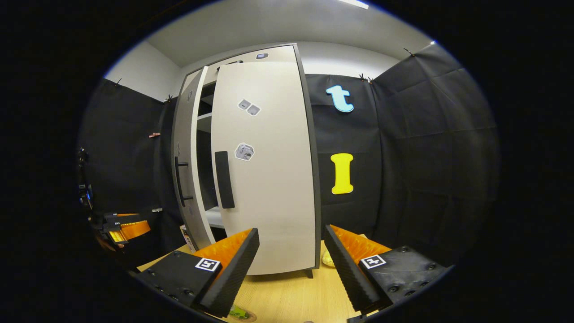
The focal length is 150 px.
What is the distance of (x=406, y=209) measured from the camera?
70.1 centimetres

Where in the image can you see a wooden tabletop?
[287,295]

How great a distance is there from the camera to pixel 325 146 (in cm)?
102.4

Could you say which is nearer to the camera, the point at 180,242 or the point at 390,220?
the point at 180,242

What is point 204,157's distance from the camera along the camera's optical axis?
0.61 meters

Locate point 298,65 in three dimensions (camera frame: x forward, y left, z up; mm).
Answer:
(367, -34, 373)

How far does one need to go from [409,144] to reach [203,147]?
48.87 inches

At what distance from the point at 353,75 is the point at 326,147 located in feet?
3.19

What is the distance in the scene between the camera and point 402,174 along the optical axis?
31.03 inches

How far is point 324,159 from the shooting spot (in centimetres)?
102.6

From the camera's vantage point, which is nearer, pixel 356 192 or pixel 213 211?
pixel 213 211

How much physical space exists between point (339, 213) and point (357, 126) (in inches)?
31.41

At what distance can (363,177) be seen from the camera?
3.318 feet

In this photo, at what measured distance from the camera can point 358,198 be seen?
3.330ft

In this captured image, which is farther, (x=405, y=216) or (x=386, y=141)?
(x=386, y=141)

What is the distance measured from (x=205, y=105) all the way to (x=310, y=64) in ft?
3.78

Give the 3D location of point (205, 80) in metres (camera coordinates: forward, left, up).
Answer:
(0.423, 0.347, 0.400)

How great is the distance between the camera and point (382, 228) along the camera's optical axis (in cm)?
91.1
